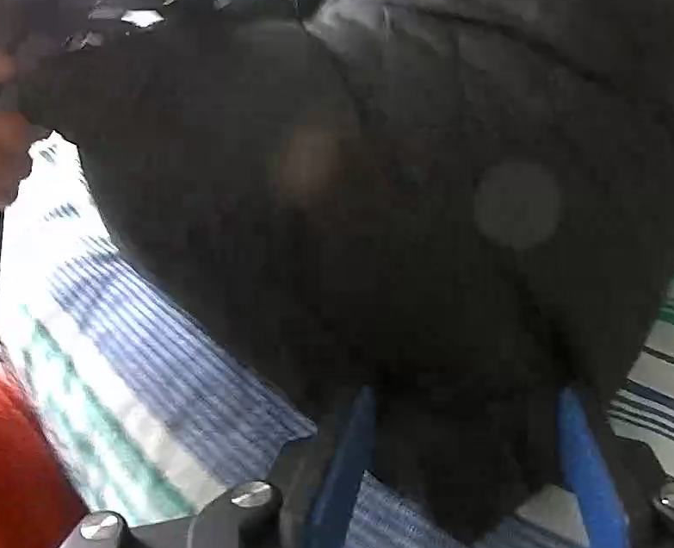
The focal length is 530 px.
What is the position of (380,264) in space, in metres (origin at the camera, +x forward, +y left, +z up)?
(0.133, -0.011, 0.002)

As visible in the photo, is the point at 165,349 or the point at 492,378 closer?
the point at 492,378

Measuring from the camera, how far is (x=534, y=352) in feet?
0.437

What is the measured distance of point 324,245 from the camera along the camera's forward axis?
0.134 metres

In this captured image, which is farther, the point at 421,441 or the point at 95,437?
the point at 95,437

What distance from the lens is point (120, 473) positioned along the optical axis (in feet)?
0.653

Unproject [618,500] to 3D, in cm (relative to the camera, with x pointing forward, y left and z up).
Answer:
(7.1, -4.3, -3.8)

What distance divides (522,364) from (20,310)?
29.7 centimetres

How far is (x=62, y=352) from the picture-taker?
0.249 meters

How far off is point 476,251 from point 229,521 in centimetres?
8.9

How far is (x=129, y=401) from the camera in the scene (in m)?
0.217

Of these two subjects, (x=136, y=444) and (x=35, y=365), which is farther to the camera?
(x=35, y=365)

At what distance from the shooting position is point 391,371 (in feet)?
0.451

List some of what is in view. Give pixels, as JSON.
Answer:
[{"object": "jacket", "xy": [473, 105]}]

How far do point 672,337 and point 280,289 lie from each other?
5.25 inches

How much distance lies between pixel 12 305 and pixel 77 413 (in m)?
0.124

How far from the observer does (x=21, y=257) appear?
32.8 centimetres

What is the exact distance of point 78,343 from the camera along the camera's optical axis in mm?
248
